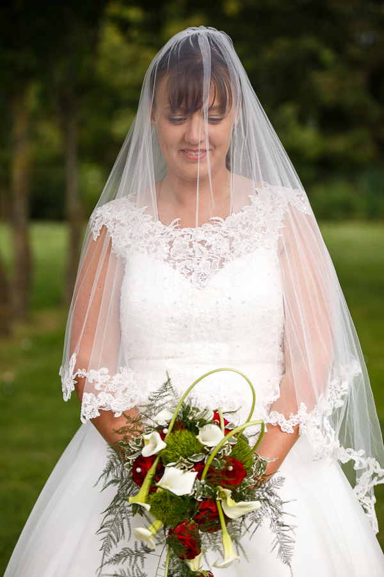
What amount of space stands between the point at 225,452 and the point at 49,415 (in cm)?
476

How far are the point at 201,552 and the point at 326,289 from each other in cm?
118

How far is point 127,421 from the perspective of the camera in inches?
82.7

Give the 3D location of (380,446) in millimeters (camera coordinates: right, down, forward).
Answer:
(833, 697, 2494)

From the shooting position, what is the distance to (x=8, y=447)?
5.44 metres

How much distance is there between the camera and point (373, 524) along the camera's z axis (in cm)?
253

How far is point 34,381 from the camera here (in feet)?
23.1

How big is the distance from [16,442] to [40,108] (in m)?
9.29

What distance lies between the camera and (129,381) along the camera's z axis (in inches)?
94.1

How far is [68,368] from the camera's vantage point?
2.48 metres

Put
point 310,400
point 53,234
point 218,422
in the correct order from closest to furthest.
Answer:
point 218,422 < point 310,400 < point 53,234

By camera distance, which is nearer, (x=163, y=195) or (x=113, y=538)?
(x=113, y=538)

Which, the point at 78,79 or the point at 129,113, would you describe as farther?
the point at 129,113

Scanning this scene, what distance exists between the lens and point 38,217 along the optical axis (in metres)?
26.9

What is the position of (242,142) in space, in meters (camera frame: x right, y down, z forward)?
(0.22, -0.64, 2.48)

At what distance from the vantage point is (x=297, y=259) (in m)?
2.42

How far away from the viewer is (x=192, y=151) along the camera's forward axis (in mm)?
2400

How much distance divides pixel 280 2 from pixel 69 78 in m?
4.16

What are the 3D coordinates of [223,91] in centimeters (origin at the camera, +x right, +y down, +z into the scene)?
(13, -82, 236)

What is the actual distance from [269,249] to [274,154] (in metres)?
0.44

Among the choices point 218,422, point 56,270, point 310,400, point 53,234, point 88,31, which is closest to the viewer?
point 218,422

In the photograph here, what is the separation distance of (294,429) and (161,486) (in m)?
0.81
